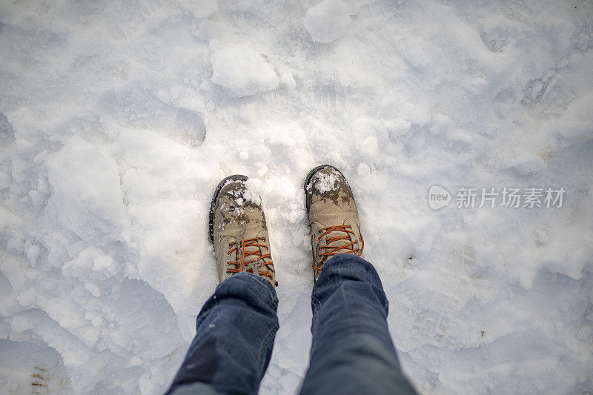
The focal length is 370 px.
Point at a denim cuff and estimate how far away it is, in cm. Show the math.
Pixel: (254, 283)
Endpoints: (226, 279), (277, 295)
Apparent span = √((277 - 226)² + (295 - 279)²) = 53 px
Real span ≈ 9.3 cm
Distance = focal length · real span / apparent span = 370 · 9.3 / 53 = 64.9 cm
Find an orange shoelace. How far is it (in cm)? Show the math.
Pixel: (337, 239)
Endpoints: (319, 246), (363, 239)
Apparent span = √((363 - 319)² + (246 - 239)²) = 45 px
Real span ≈ 8.7 cm
Distance = focal length · real span / apparent span = 370 · 8.7 / 45 = 71.5 cm
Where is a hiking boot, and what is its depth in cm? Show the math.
Pixel: (331, 216)
Endpoints: (316, 280), (325, 164)
Apparent span = √((325 - 316)² + (280 - 164)²) = 116 px
Real span ≈ 23.5 cm
Distance = focal length · real span / apparent span = 370 · 23.5 / 116 = 75.0 cm
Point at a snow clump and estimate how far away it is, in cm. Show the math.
Pixel: (242, 72)
Endpoints: (212, 61), (277, 84)
Apparent span = √((277 - 212)² + (84 - 61)²) = 69 px
Real span ≈ 13.7 cm
Distance = focal length · real span / apparent span = 370 · 13.7 / 69 = 73.5 cm
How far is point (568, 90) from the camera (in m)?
0.760
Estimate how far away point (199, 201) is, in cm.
75.1
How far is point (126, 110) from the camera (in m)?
0.754
